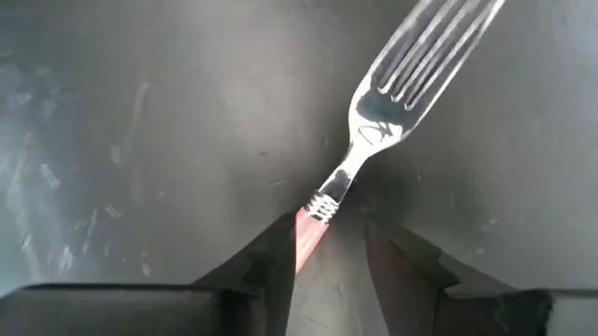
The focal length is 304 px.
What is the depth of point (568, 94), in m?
0.115
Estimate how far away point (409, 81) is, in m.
0.118
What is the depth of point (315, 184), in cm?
13.1
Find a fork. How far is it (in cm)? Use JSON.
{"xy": [375, 121], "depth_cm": 12.0}
